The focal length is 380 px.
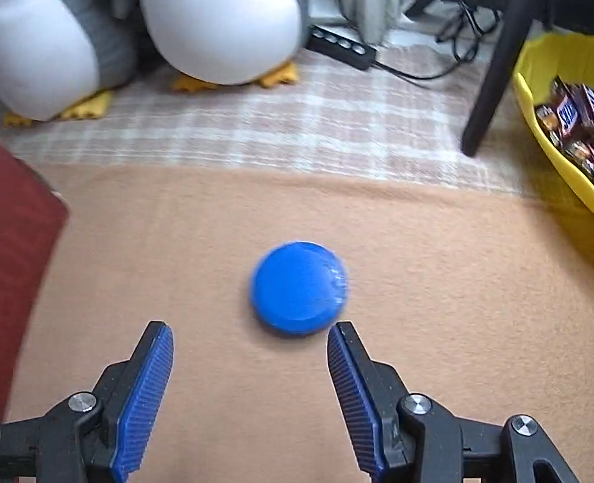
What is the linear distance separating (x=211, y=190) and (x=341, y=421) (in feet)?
0.53

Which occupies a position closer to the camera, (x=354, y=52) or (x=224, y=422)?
(x=224, y=422)

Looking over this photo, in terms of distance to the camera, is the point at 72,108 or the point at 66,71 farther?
the point at 72,108

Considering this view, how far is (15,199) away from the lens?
188 millimetres

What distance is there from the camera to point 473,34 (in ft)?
0.76

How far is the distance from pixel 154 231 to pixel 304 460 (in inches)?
6.52

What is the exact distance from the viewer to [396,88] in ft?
0.89

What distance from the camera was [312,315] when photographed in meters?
0.19

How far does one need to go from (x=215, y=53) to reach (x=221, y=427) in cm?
23.9

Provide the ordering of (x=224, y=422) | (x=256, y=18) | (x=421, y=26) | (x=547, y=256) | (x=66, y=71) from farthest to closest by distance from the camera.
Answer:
(x=421, y=26), (x=66, y=71), (x=256, y=18), (x=547, y=256), (x=224, y=422)

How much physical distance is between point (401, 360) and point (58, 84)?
13.01 inches

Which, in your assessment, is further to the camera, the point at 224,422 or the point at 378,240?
the point at 378,240

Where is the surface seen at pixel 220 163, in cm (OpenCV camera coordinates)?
(-5.2, -5.4, 25.2)

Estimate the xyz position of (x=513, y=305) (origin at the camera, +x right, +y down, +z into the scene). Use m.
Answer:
(0.126, 0.037, 0.190)

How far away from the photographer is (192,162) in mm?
255

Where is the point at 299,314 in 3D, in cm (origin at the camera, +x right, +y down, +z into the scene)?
(0.2, 3.7, 18.8)

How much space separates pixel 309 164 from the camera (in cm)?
24.4

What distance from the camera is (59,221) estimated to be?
23.5 centimetres

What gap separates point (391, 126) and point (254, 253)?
0.13 metres

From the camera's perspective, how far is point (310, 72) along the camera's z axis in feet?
0.94

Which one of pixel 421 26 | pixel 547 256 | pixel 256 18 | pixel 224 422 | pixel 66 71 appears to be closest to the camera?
pixel 224 422

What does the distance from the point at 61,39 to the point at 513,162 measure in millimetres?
356

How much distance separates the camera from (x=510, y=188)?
222mm
